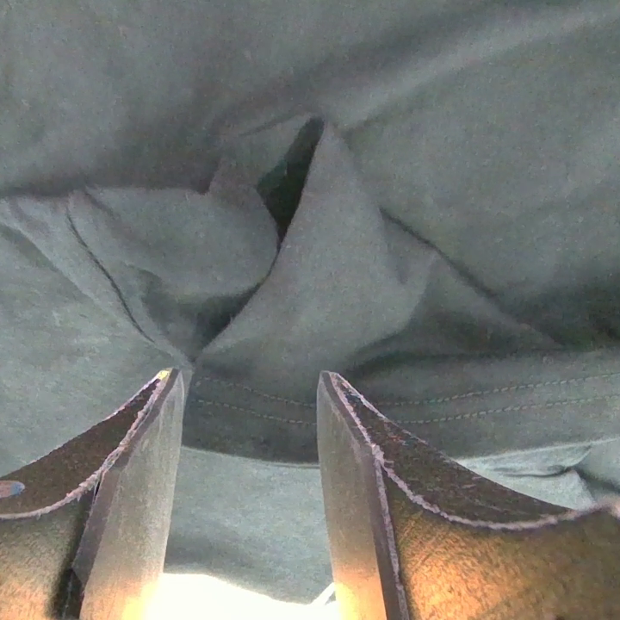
Should you shift left or right to be lined up with the stitched hem @ <418, 406>?
(A) right (B) left
-> A
how far till the fingertips are even with the stitched hem @ <418, 406>
(A) 33 mm (B) 16 mm (C) 68 mm
-> B
